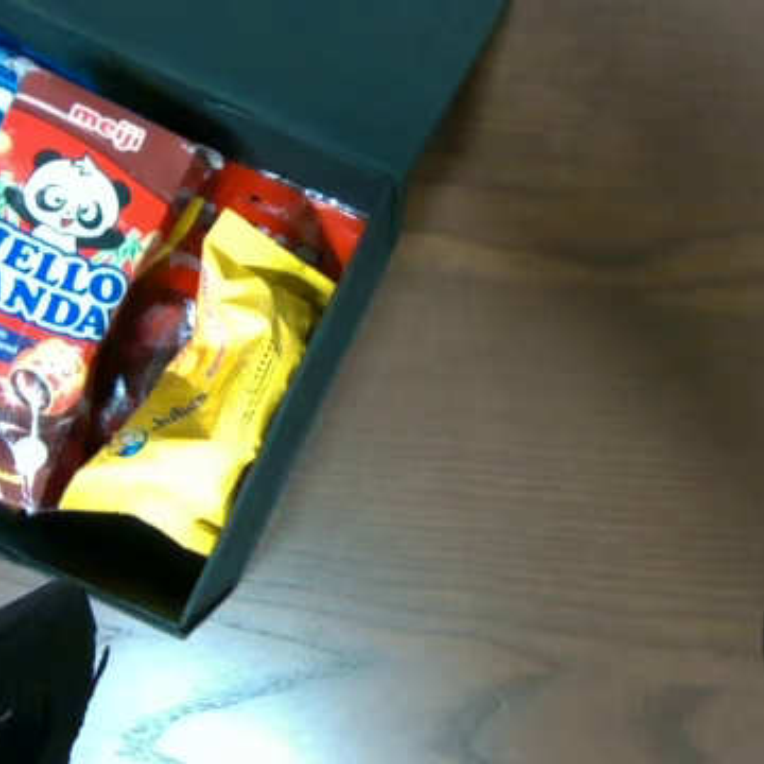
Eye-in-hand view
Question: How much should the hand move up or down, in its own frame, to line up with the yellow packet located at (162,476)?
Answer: Down by 2.3in.

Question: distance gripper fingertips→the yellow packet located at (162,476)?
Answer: 6.7in.

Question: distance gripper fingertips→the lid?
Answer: 12.4in.

